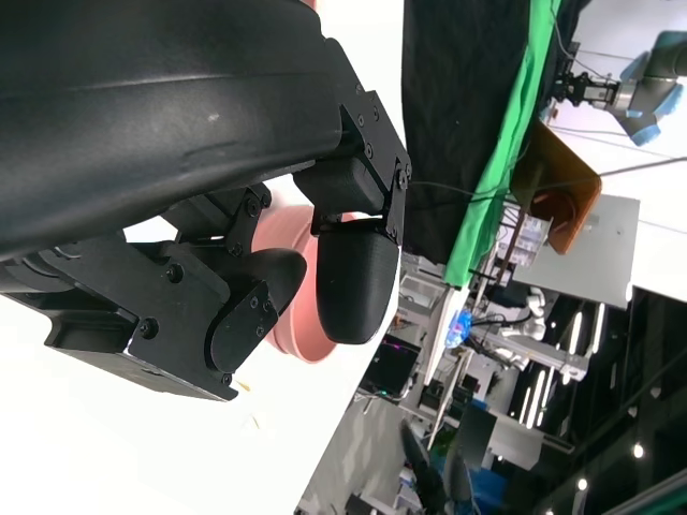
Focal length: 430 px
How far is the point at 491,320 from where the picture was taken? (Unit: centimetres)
282.7 centimetres.
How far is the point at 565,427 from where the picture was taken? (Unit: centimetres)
471.6 centimetres.
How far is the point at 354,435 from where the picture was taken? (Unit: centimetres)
331.8 centimetres.
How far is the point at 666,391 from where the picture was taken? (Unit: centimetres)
335.8 centimetres.
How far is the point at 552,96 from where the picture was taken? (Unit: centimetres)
126.2 centimetres.
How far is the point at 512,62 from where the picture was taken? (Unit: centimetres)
74.9 centimetres.
